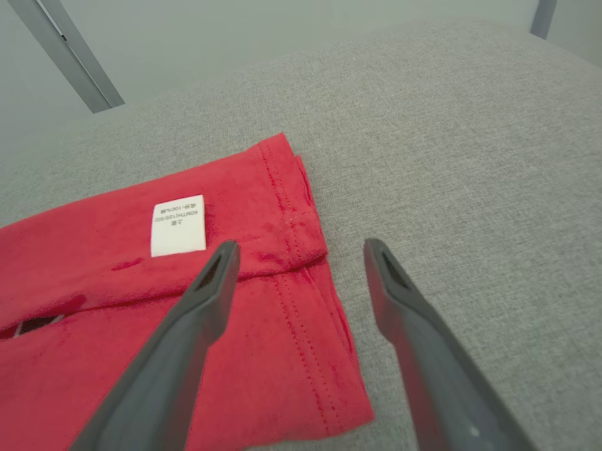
1. Does the small white label have a width larger than 50 millimeters? Format: JSON
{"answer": false}
2. I'd like to know the distance between the small white label and the red jersey garment. Use mm. No need to be exact. Format: JSON
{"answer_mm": 96}
